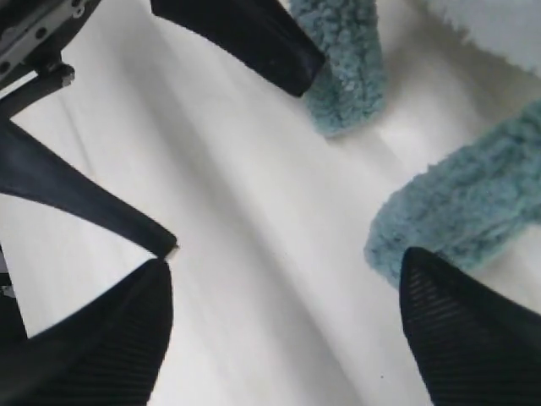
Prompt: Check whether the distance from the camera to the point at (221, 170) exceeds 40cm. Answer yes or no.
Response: No.

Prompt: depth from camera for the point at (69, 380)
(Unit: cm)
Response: Somewhere near 6.5cm.

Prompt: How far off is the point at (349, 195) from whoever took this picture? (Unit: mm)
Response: Its depth is about 186mm.

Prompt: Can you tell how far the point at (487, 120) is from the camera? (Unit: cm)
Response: Its depth is about 16.4cm.

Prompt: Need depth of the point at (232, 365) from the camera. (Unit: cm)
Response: Around 20.4cm.

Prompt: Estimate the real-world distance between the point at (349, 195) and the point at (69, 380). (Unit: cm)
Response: Somewhere around 14.0cm.

